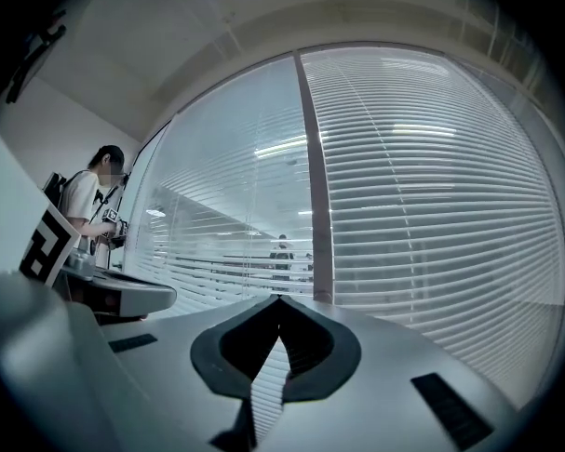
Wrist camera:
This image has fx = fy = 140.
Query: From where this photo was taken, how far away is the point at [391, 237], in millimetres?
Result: 219mm.
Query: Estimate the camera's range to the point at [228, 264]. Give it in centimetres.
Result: 31.2cm.
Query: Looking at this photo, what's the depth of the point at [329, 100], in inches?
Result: 12.8in.
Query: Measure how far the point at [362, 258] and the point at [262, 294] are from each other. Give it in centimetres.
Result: 20.2cm.
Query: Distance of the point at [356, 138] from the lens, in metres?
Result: 0.274m.
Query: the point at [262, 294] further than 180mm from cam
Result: Yes.
